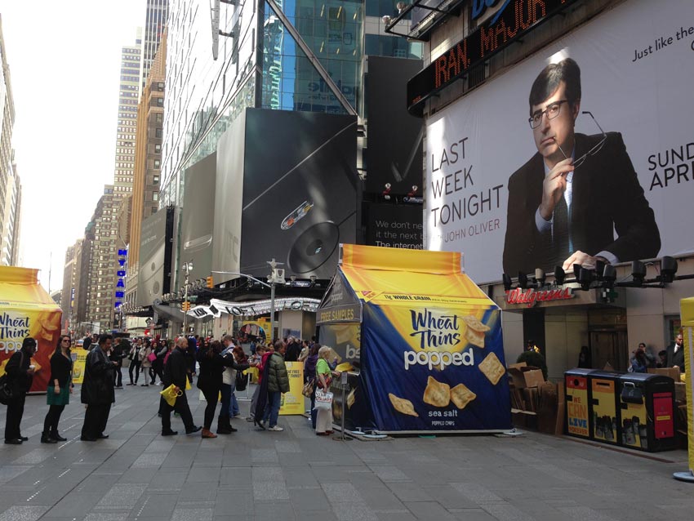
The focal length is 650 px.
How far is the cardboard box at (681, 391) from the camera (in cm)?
1189.1
